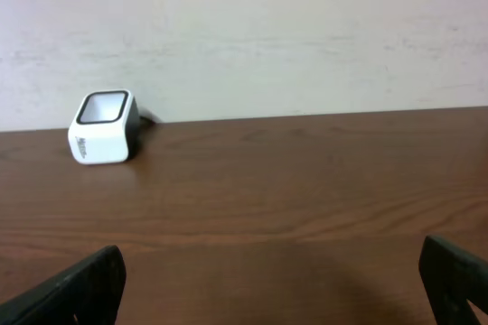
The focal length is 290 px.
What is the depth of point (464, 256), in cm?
7.7
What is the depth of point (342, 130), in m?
0.53
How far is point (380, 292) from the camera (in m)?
0.26
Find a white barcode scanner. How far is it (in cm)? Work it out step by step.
Pixel: (103, 130)
Edge pixels: (69, 129), (139, 124)
Apparent size = √((139 - 69)² + (129 - 124)²) = 70 px
Actual size ≈ 10.6 cm
Distance from the camera = focal length · actual size / apparent size = 290 · 10.6 / 70 = 43.9 cm
